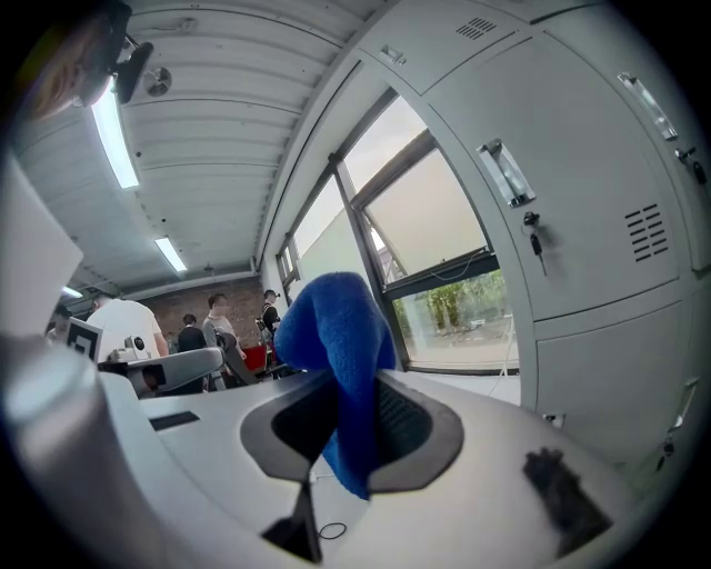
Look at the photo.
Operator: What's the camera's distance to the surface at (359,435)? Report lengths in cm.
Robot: Somewhere near 8.0 cm.
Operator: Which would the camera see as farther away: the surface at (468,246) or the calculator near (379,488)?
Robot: I can't tell, because I don't see any calculator.
